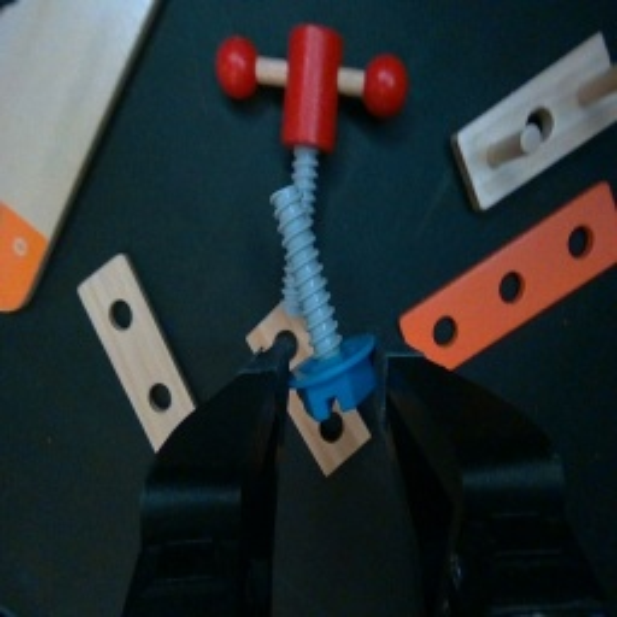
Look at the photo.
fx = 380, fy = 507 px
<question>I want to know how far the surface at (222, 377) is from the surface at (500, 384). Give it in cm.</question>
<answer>12.6 centimeters</answer>
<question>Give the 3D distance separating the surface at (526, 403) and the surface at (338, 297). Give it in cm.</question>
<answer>9.4 centimeters</answer>
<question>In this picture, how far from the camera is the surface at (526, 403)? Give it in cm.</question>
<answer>17.1 centimeters</answer>
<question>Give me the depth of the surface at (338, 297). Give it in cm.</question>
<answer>16.8 centimeters</answer>
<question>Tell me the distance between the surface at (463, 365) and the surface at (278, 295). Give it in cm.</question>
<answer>8.6 centimeters</answer>
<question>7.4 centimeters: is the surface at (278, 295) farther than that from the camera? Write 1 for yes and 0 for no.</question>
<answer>1</answer>
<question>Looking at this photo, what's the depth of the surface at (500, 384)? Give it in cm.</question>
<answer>17.0 centimeters</answer>
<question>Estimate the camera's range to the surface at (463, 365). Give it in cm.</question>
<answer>16.9 centimeters</answer>
